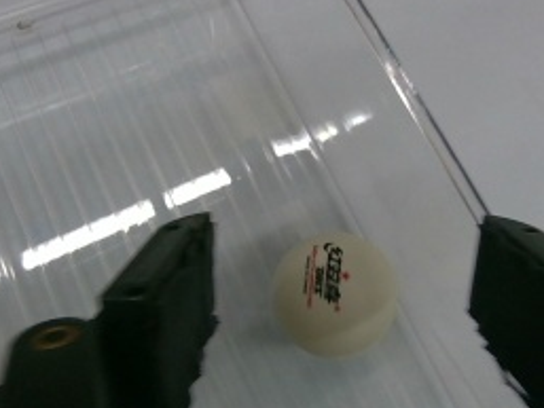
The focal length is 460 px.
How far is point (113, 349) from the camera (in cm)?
7.1
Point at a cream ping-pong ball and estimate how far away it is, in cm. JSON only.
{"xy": [335, 280], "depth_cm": 14.2}
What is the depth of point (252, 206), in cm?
17.5
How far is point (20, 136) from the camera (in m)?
0.173
